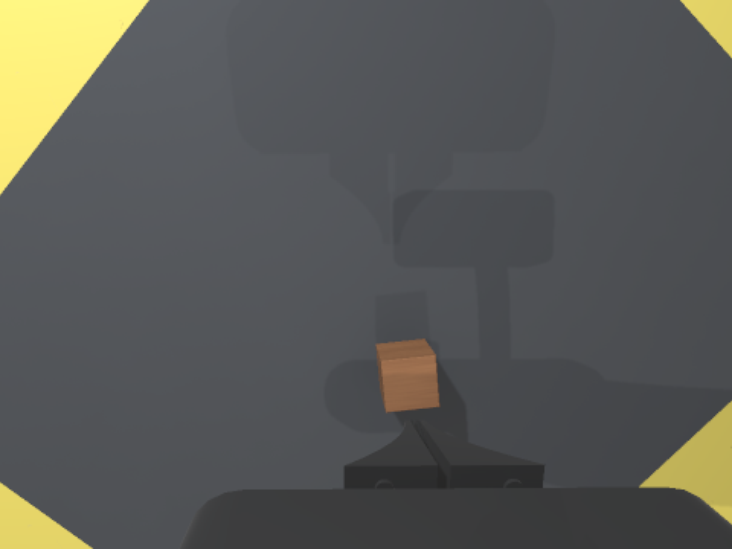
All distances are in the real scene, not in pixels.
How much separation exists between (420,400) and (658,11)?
0.222 metres

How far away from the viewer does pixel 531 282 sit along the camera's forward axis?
0.225m

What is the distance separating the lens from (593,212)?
8.75 inches

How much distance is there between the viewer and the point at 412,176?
0.696 ft

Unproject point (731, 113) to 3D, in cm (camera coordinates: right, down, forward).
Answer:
(18.4, -8.1, 22.0)

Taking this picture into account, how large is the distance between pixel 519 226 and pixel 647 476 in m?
0.167

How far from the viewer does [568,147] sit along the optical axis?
21.6 centimetres

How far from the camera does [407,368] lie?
7.85 inches

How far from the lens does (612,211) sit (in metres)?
0.223

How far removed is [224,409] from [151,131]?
150 millimetres

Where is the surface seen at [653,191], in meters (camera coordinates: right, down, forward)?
(0.148, -0.043, 0.223)

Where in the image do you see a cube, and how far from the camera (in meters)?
(407, 375), 0.200 meters

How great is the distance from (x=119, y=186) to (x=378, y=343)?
15.7 centimetres

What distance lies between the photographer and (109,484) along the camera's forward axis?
0.225 meters

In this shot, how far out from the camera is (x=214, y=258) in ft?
0.691
